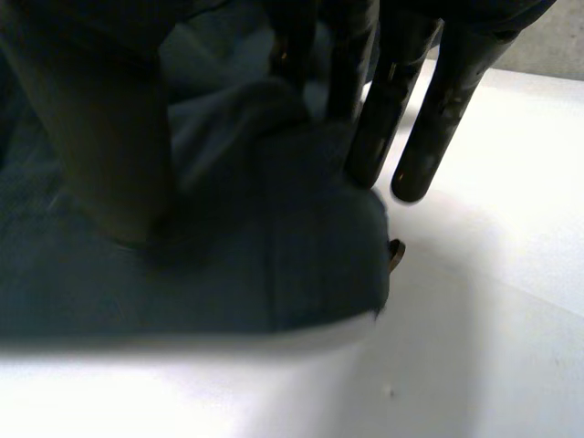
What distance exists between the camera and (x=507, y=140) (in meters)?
0.294

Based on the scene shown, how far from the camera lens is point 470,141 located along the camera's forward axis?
28.7 cm

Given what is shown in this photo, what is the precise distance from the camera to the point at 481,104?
0.380 m

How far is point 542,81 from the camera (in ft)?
1.639

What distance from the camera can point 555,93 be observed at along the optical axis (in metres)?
0.439

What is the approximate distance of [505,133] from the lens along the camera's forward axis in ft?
1.005

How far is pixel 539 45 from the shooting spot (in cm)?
53.7

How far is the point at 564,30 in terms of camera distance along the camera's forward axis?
513 millimetres

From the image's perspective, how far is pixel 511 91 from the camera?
439 millimetres
